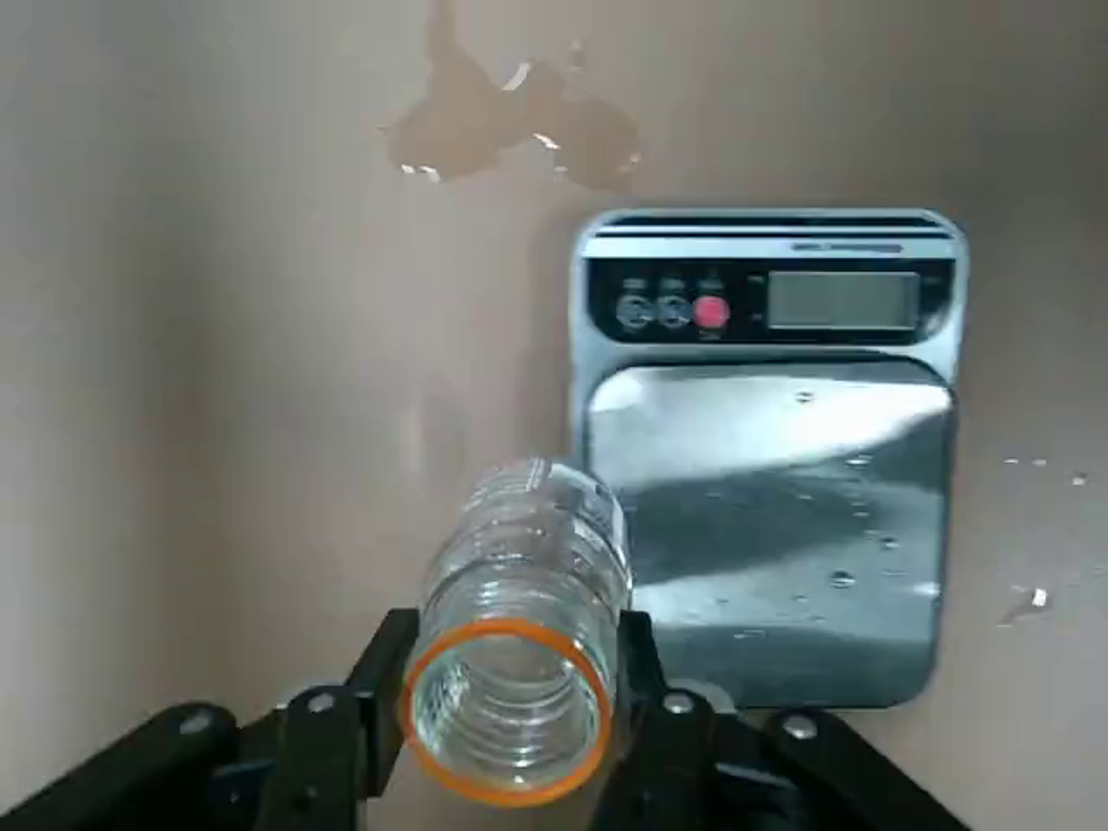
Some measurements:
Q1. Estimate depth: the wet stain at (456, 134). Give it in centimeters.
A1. About 26.9 cm from the camera.

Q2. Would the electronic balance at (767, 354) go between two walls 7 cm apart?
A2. nope

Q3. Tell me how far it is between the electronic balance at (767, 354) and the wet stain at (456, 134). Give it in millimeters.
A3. Looks like 151 mm.

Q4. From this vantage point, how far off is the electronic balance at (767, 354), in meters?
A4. The camera is 0.259 m from the electronic balance at (767, 354).

